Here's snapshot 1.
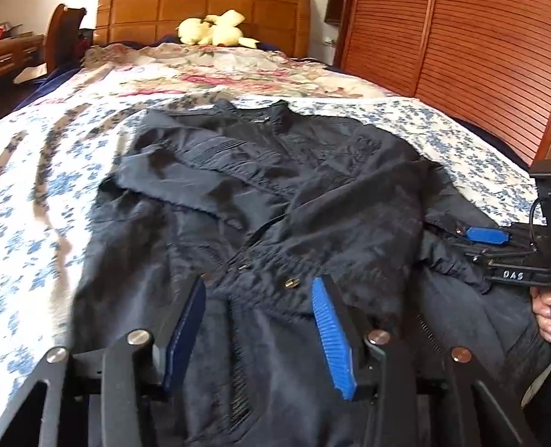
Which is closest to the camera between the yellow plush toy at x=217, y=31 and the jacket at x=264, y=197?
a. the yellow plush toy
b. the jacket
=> b
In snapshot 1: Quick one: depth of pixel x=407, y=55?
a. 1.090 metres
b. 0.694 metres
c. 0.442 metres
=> a
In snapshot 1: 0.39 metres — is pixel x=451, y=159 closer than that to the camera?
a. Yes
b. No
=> b
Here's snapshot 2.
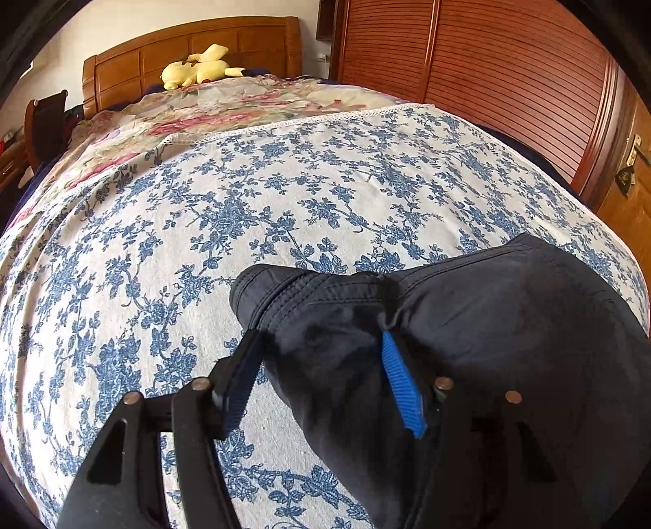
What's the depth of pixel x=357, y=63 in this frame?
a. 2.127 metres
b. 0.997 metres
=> b
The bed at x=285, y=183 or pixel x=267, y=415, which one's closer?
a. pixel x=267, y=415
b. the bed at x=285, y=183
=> a
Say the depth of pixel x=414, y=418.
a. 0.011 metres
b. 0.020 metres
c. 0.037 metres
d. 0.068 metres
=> d
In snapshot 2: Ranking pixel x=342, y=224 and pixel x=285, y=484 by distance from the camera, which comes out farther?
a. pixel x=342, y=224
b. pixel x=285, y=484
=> a
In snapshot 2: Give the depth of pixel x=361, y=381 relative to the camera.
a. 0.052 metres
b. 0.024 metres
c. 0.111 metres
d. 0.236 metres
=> c
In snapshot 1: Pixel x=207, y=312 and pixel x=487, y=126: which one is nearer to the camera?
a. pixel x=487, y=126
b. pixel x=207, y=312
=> b
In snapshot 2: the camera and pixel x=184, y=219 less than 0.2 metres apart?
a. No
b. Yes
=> a
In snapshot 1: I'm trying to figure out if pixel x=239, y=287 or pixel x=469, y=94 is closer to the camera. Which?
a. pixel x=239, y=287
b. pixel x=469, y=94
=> a
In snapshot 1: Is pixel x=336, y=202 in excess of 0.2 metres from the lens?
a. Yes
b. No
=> a
